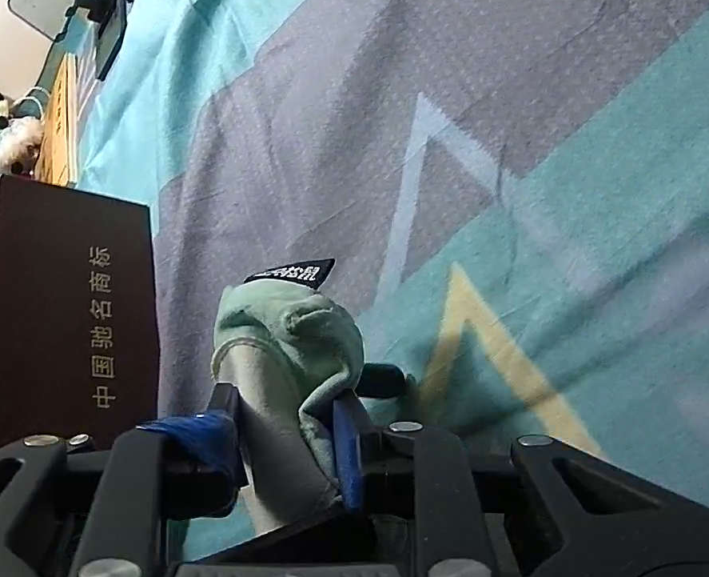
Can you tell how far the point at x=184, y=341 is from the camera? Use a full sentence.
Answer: The image puts the point at x=184, y=341 at a depth of 0.303 metres.
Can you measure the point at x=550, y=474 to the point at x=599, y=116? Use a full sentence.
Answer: In the real scene, the point at x=550, y=474 and the point at x=599, y=116 are separated by 0.108 metres, point to point.
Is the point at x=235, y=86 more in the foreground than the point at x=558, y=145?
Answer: No.
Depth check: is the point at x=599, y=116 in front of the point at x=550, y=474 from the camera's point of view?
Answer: No.
